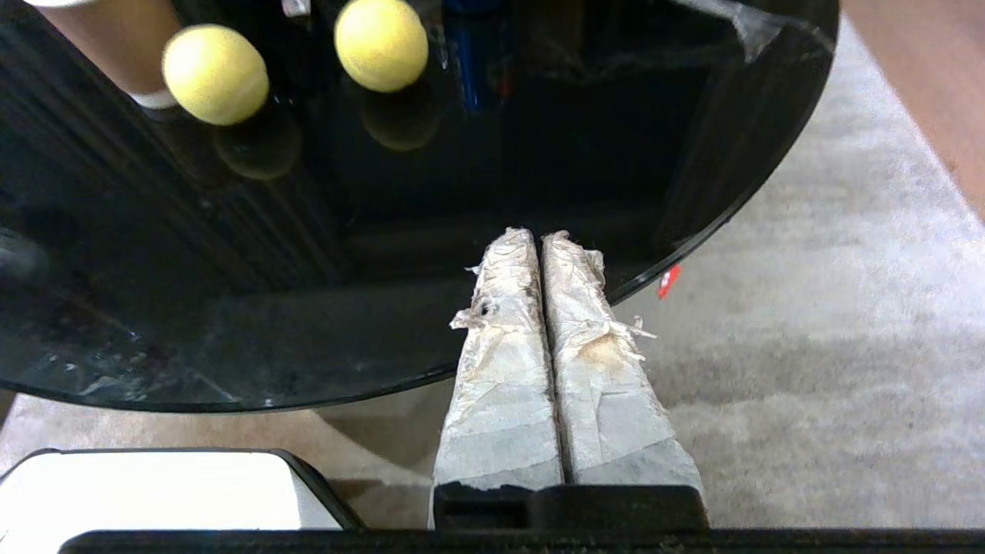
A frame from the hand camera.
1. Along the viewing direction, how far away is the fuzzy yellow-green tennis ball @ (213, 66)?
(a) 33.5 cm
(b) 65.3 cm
a
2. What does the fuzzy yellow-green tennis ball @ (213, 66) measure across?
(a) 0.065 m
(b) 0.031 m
a
